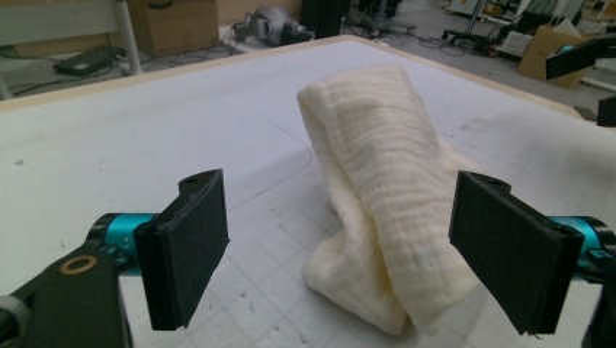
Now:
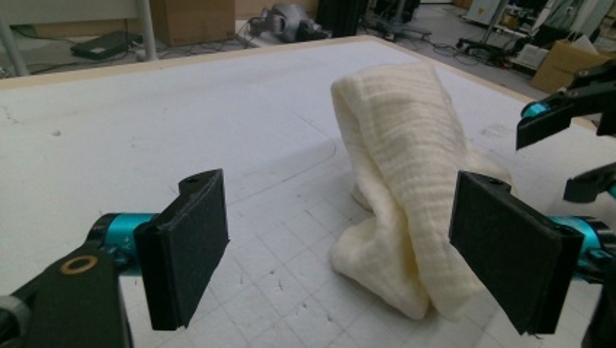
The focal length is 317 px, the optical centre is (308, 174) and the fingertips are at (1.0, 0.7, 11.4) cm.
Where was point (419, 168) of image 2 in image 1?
[387, 177]
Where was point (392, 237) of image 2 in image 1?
[363, 250]
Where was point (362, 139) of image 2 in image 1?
[331, 149]
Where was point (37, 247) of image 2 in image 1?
out of view
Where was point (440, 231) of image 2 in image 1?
[411, 242]
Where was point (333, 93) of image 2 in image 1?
[299, 102]
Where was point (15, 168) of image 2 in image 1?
out of view
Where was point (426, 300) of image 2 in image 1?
[402, 314]
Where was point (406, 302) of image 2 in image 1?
[381, 318]
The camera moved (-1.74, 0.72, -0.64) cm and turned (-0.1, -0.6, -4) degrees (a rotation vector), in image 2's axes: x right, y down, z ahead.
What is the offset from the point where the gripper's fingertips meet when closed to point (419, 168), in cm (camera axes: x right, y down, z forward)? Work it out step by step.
Match in image 1: (387, 177)
Lens distortion: small
Corrected for the turn = (387, 177) rotated by (0.1, 0.6, 4) degrees = (390, 182)
Shift in x = 390 − 419 = -29 px
Pixels from centre = 390 − 308 = 82 px
Depth = (focal length × move right − pixels from centre × move ahead) / shift = (317 × (-1.74) − 82 × (-0.64)) / (-29) = (-551.58 − (-52.48)) / (-29) = -499.1 / (-29) = 17.2 cm
Right of the camera = (x − centre x) × depth / focal length = (419 − 308) × 17.2 / 317 = 6.0 cm
Down from the camera = (y − centre y) × depth / focal length = (168 − 174) × 17.2 / 317 = -0.3 cm
Offset = (right, down, depth) − fingertips = (6.0, -0.3, 17.2) − (1.0, 0.7, 11.4) = (5.0, -1.0, 5.8) cm
Between the fingers? no
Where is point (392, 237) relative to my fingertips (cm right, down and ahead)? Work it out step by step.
Match in image 1: (363, 250)
Lens distortion: small
Corrected for the turn = (363, 250) rotated by (0.1, 0.6, 4) degrees = (361, 253)
Shift in x = 361 − 392 = -31 px
Pixels from centre = 361 − 308 = 53 px
Depth = (focal length × move right − pixels from centre × move ahead) / shift = (317 × (-1.74) − 53 × (-0.64)) / (-31) = (-551.58 − (-33.92)) / (-31) = -517.66 / (-31) = 16.7 cm
Right of the camera = (x − centre x) × depth / focal length = (392 − 308) × 16.7 / 317 = 4.4 cm
Down from the camera = (y − centre y) × depth / focal length = (237 − 174) × 16.7 / 317 = 3.3 cm
Offset = (right, down, depth) − fingertips = (4.4, 3.3, 16.7) − (1.0, 0.7, 11.4) = (3.4, 2.6, 5.3) cm
Between the fingers? no
